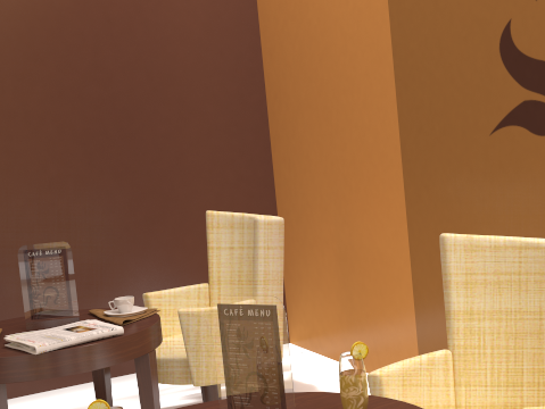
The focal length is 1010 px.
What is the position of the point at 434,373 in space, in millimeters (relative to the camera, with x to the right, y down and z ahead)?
(472, 493, 2923)

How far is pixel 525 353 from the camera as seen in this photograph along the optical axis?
2908 millimetres

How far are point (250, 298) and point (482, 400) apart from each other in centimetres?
105

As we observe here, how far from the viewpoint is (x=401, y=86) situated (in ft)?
14.6

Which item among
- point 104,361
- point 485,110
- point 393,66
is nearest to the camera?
point 104,361

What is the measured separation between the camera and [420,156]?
14.3ft

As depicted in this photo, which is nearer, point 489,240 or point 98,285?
point 489,240

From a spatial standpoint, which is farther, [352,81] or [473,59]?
[352,81]

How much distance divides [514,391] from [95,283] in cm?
310

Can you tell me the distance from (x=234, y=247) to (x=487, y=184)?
4.43 ft

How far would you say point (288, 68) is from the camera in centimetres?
556

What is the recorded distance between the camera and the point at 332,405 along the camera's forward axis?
2.50 meters

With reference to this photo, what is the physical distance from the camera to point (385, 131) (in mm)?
4639

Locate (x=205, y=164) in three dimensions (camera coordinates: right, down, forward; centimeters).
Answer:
(-38, -23, 577)

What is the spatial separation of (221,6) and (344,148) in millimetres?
1297

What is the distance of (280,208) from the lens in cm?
590

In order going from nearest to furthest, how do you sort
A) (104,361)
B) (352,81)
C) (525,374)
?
1. (525,374)
2. (104,361)
3. (352,81)

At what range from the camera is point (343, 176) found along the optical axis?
16.7 feet

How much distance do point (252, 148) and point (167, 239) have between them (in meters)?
0.72

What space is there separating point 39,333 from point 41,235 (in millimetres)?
1728

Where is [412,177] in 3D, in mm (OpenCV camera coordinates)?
(623, -119, 4459)

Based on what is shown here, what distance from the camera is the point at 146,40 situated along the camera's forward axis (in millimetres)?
5612

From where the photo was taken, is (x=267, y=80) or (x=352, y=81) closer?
(x=352, y=81)
